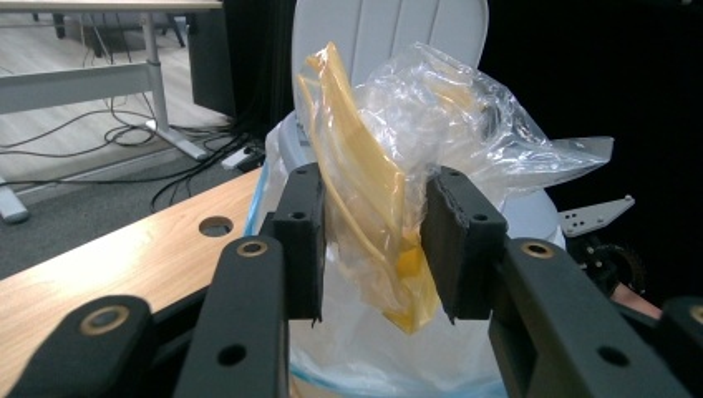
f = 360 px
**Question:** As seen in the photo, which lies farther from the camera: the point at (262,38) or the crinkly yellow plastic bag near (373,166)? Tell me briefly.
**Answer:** the point at (262,38)

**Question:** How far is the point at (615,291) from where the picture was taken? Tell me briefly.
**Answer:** I'd estimate 38.4 centimeters.

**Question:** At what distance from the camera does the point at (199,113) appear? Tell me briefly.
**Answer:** I'd estimate 228.2 centimeters.

